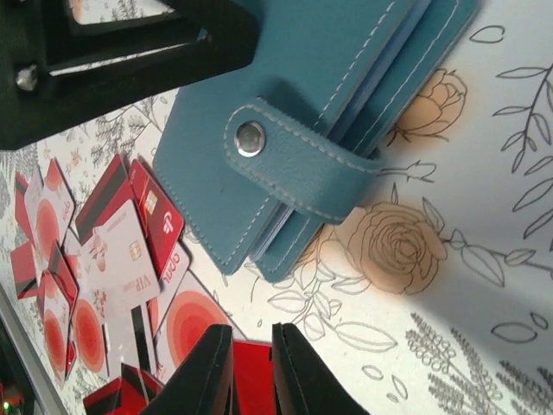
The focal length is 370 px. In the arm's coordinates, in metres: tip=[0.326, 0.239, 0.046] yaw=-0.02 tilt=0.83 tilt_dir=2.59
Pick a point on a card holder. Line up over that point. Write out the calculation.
Card holder: at (249, 160)
Spot straight below the gripper: (335, 308)
Error right in the picture ≈ -0.011 m
Error up in the picture ≈ 0.048 m
Picture right, in the arm's axes = (cos(yaw), sin(yaw)) = (cos(-0.02), sin(-0.02)) = (1.000, -0.020)
Picture up, in the arm's axes = (-sin(yaw), cos(yaw)) = (0.020, 1.000)
Move = error right × picture right + error up × picture up = -0.011 × (1.000, -0.020) + 0.048 × (0.020, 1.000) = (-0.010, 0.048) m
New position = tip + move = (0.326, 0.239) + (-0.010, 0.048) = (0.316, 0.287) m
Length of the move = √((-0.010)² + 0.048²) = 0.049 m
Lined up to begin with (within 0.02 m)? 0.049 ≥ 0.02, so no
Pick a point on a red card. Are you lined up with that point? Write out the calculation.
Red card: at (162, 222)
Spot straight below the gripper: (335, 308)
Error right in the picture ≈ -0.096 m
Error up in the picture ≈ 0.023 m
Picture right, in the arm's axes = (cos(yaw), sin(yaw)) = (cos(-0.02), sin(-0.02)) = (1.000, -0.020)
Picture up, in the arm's axes = (-sin(yaw), cos(yaw)) = (0.020, 1.000)
Move = error right × picture right + error up × picture up = -0.096 × (1.000, -0.020) + 0.023 × (0.020, 1.000) = (-0.096, 0.025) m
New position = tip + move = (0.326, 0.239) + (-0.096, 0.025) = (0.230, 0.264) m
Length of the move = √((-0.096)² + 0.025²) = 0.099 m
Lined up (within 0.02 m)? 0.099 ≥ 0.02, so no
